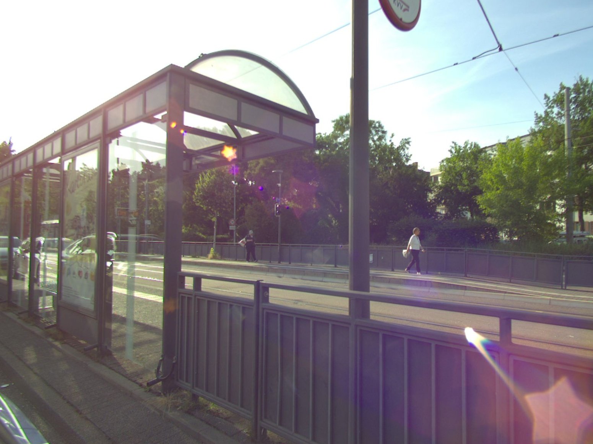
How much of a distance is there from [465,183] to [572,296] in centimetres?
2110

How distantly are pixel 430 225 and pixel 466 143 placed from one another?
9.65 meters

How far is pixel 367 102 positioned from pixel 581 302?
9.10 m

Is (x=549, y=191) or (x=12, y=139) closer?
(x=12, y=139)

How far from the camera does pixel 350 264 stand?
53.1 ft

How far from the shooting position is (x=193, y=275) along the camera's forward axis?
632 inches

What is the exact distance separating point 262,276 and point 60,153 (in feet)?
36.3

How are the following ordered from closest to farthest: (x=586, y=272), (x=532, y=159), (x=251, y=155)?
(x=251, y=155) → (x=586, y=272) → (x=532, y=159)

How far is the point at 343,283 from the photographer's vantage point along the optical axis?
1284 cm

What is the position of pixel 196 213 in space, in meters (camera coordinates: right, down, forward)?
(-9.93, -0.78, 38.45)

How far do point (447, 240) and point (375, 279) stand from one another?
13.1m

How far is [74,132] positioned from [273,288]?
26.1 ft

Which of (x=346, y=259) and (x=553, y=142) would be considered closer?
(x=346, y=259)

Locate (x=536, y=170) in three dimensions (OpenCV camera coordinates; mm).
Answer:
(14486, -3058, 22472)

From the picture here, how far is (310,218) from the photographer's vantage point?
3898 centimetres

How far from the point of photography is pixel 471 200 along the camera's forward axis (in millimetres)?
29260

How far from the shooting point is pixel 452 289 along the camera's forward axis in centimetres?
1035

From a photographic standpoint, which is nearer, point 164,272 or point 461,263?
point 461,263

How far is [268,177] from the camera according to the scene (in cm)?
2897

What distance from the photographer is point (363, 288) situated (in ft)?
38.6

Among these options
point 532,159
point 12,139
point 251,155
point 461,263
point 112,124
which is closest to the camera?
point 112,124

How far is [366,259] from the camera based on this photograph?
1561cm

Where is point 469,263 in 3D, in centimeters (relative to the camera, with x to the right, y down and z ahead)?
(591, 140, 1280)
